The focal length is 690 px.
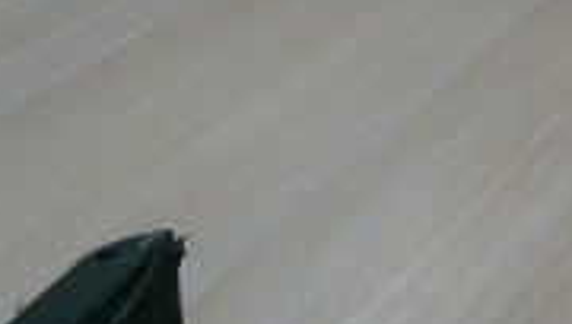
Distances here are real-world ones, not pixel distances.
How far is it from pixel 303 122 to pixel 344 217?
3.6 cm

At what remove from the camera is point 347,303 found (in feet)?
0.49

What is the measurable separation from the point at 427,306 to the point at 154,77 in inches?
4.09

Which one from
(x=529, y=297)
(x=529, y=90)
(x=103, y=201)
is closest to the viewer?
(x=529, y=297)

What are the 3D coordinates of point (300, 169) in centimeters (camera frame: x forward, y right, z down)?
(18.0, 0.4, 0.2)

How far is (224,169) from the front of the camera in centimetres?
18.0

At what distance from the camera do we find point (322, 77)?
206 millimetres

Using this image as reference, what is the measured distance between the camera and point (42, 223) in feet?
0.55

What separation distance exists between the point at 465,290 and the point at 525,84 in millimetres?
82

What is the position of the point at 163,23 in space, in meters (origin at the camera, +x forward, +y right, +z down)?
(0.223, -0.036, -0.042)

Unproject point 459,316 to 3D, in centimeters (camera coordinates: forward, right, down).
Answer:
(14.8, 3.9, 3.4)

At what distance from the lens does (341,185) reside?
0.576 feet

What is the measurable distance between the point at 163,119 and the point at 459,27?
0.332 ft

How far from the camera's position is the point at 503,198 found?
0.566 ft

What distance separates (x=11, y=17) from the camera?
22.4cm

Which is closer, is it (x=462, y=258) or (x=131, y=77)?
(x=462, y=258)

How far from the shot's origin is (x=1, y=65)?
0.21 m

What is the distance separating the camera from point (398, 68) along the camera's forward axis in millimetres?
210

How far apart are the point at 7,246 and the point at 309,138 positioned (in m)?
0.08

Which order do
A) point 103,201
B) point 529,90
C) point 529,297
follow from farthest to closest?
point 529,90, point 103,201, point 529,297

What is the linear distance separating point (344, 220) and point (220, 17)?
0.09 metres

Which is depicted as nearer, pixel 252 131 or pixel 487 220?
pixel 487 220

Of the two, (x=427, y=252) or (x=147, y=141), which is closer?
(x=427, y=252)
